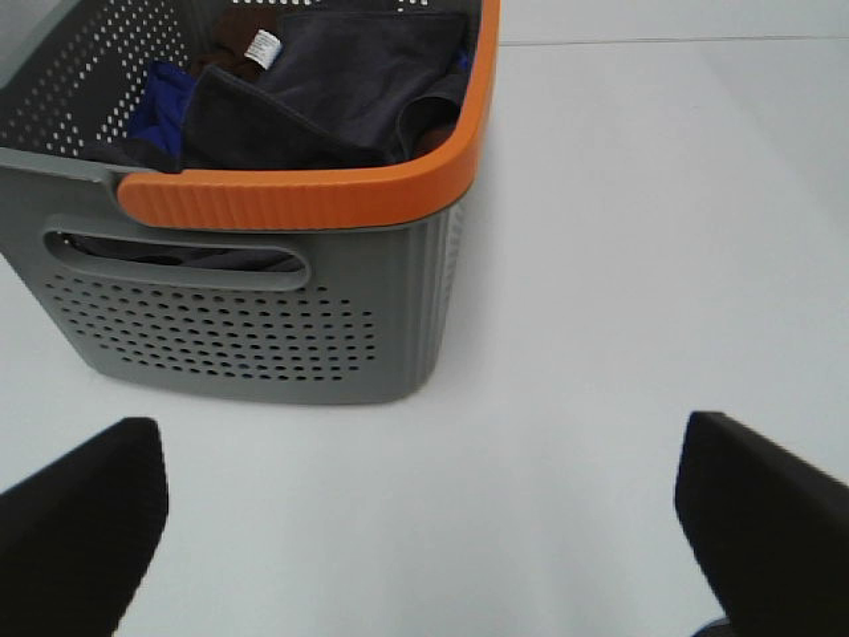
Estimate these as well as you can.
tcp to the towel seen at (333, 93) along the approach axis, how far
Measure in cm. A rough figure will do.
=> approximately 43 centimetres
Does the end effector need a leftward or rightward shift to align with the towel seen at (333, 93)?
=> left
